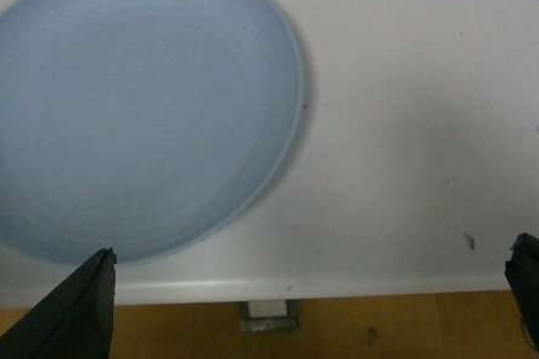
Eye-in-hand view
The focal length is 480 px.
Projected onto the approach axis, the distance from the fingertips to the blue plate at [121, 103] comes to 220 mm.
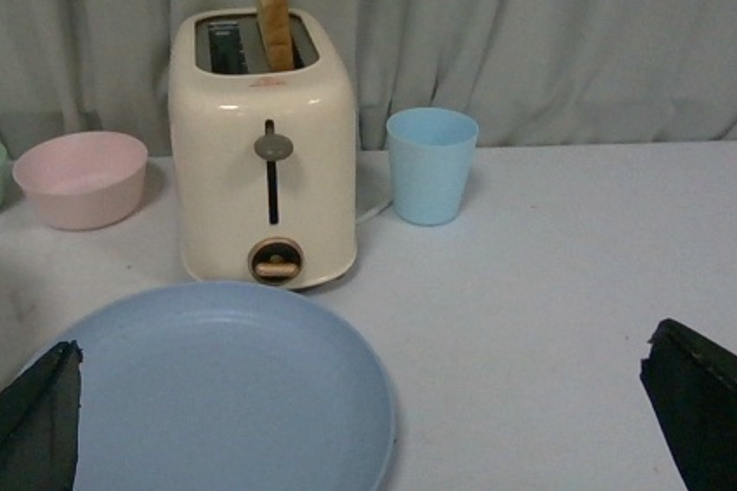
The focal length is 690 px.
Projected onto the approach axis, the distance from the fingertips to the blue plate at [217, 432] comes to 203 mm.
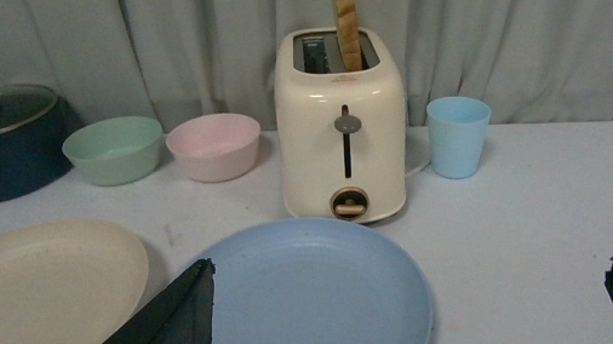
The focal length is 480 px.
Projected onto the approach axis, the distance from the fingertips to the blue plate at [310, 322] comes to 204 mm.
